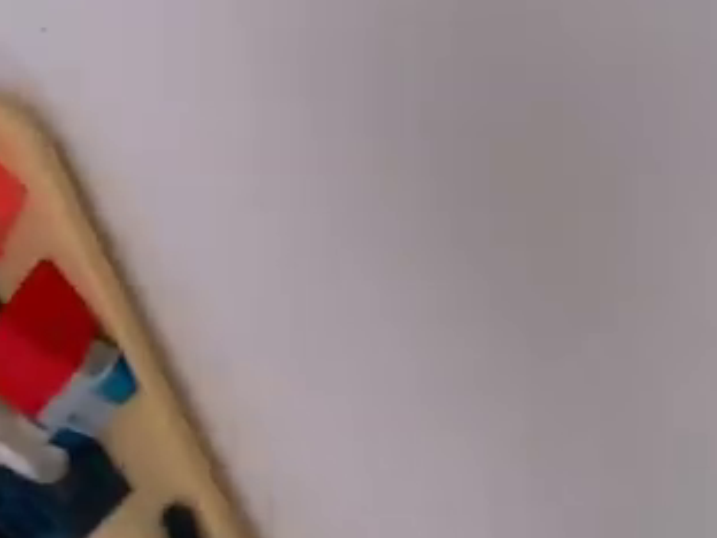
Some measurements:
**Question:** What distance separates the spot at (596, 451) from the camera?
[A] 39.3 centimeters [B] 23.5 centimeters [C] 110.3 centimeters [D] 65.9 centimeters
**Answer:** [B]

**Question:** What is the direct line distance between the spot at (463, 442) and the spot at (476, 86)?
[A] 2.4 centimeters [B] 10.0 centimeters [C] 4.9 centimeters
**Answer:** [B]

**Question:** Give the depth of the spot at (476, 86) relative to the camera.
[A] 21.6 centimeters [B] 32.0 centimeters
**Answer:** [A]

